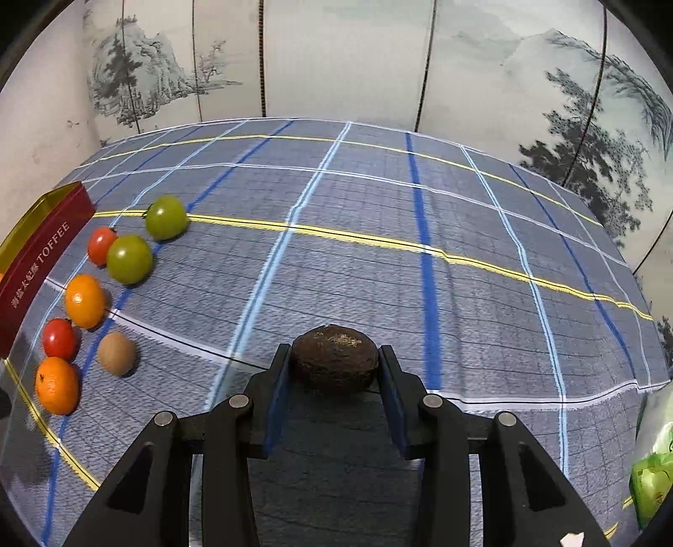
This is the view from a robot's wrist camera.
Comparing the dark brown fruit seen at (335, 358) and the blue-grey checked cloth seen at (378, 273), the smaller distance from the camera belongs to the dark brown fruit.
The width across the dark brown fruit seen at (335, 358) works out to 3.6 cm.
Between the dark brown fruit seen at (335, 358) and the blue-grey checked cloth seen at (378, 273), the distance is 8.1 cm.
